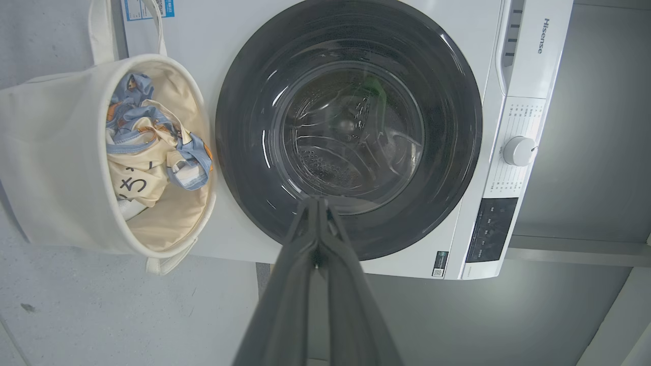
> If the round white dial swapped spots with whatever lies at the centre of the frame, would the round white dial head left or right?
left
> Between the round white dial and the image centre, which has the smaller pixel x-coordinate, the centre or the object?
the centre
